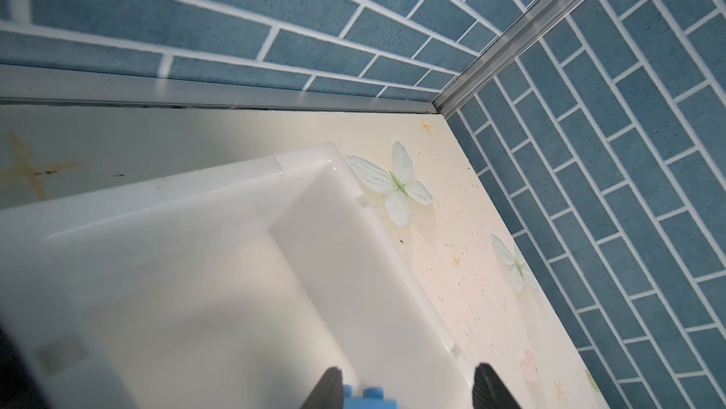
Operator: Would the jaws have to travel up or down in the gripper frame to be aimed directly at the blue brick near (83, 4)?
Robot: Up.
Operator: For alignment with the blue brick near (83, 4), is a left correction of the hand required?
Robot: Yes.
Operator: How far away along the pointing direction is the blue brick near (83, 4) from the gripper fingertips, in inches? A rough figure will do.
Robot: 5 inches.
